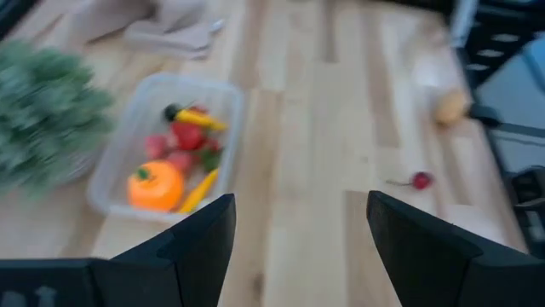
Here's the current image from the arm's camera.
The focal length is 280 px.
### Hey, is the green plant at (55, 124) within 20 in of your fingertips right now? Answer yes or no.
yes

